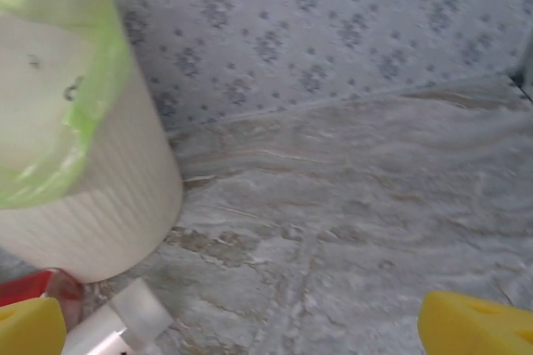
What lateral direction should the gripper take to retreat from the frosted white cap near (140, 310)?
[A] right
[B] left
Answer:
A
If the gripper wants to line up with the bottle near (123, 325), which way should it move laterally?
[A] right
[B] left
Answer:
B
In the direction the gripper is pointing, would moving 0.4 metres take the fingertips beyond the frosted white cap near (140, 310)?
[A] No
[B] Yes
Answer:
B
